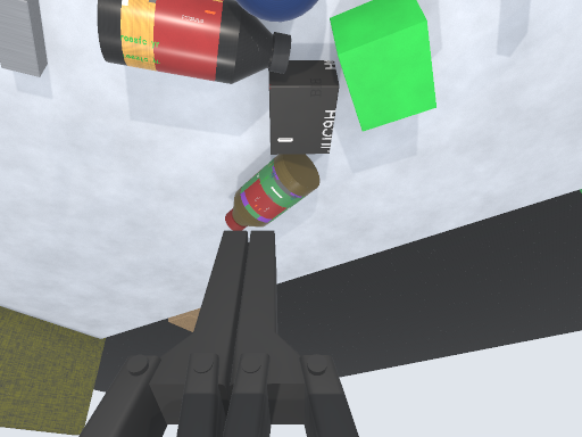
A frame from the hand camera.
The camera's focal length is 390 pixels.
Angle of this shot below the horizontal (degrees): 37
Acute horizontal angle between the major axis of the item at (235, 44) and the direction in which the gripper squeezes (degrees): 14
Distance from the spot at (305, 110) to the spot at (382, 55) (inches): 3.3
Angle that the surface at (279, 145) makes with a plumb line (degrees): 90
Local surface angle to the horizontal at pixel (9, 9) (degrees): 0
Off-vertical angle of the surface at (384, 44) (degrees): 90
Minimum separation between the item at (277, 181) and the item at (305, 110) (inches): 0.6
